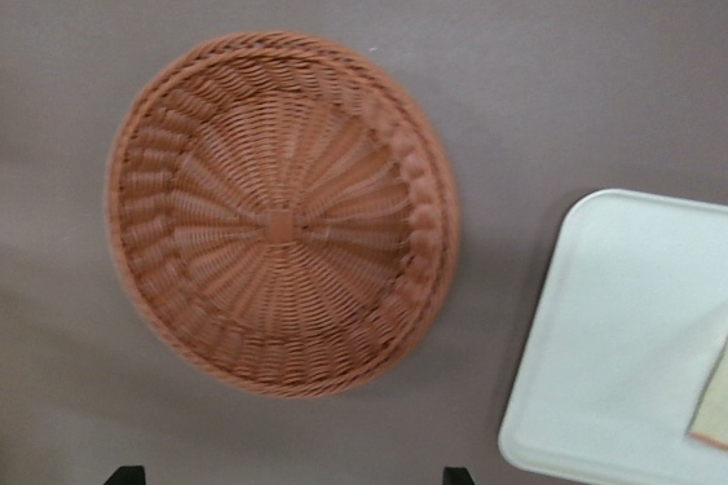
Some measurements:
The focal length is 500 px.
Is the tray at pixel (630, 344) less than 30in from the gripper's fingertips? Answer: yes
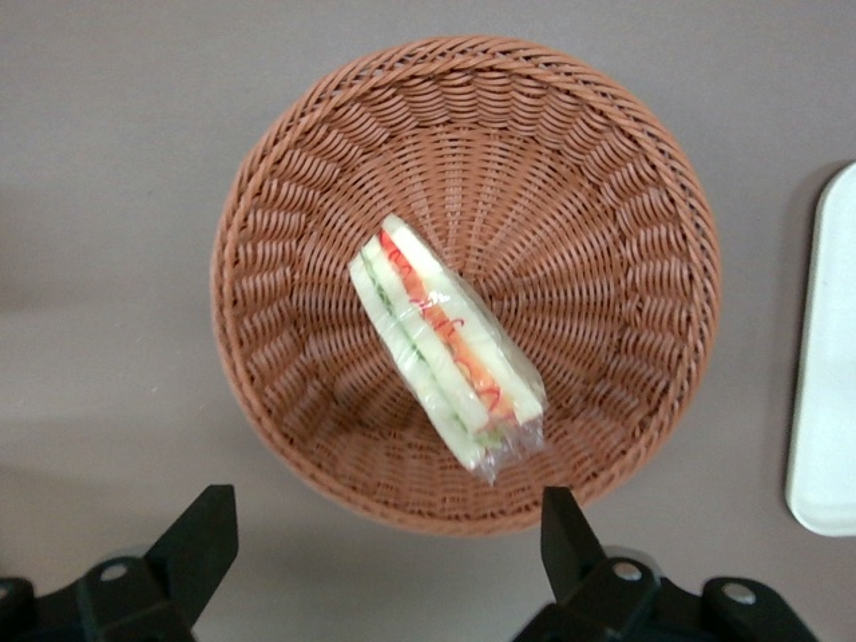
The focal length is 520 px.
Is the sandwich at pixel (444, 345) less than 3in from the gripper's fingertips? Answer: no
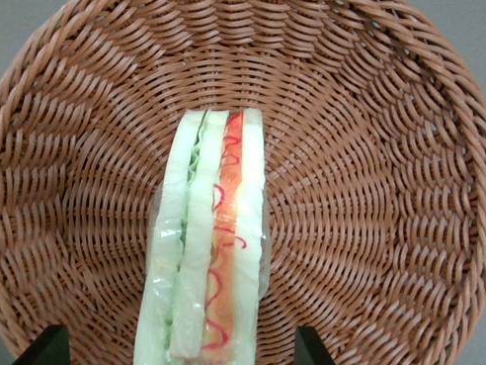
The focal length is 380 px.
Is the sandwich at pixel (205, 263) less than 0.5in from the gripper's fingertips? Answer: no
